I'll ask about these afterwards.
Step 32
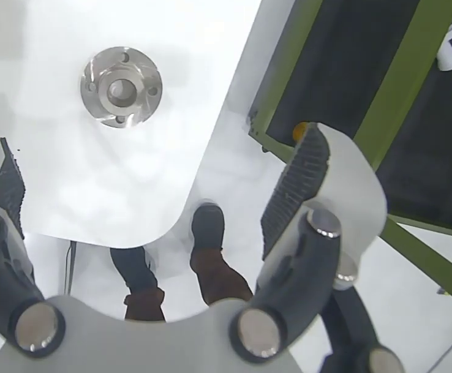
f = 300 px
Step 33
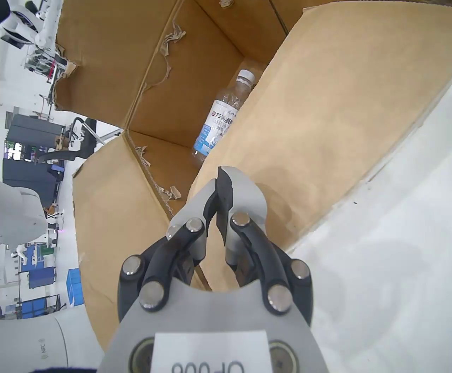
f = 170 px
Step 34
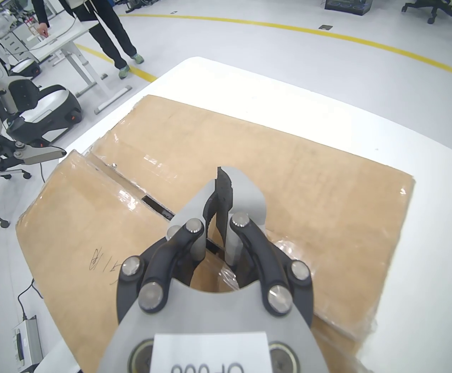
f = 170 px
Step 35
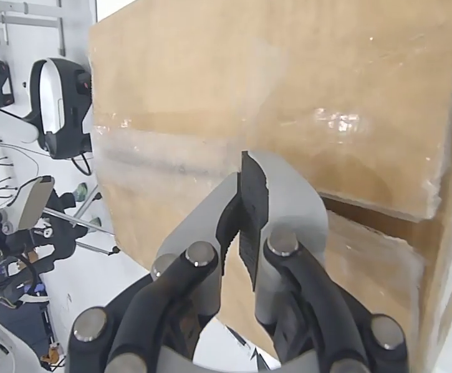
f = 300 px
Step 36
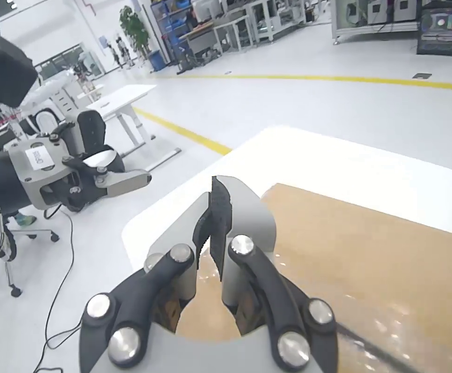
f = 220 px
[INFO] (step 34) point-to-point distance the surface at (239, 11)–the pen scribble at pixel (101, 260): 3.209 meters
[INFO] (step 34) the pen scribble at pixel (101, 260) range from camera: 0.131 meters
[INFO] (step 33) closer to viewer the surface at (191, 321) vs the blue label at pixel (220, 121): the surface at (191, 321)
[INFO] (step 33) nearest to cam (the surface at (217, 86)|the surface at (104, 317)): the surface at (104, 317)
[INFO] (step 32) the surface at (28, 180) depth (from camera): 0.202 meters
